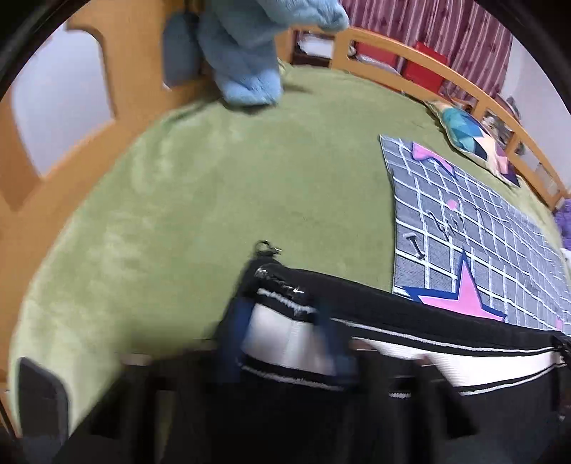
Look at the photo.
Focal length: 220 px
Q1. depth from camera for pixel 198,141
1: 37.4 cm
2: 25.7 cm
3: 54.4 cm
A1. 2

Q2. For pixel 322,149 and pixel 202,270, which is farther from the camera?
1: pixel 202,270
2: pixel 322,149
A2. 2

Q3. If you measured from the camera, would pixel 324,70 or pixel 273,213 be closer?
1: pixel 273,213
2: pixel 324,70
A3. 1

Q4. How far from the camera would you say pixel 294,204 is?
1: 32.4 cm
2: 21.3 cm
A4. 2

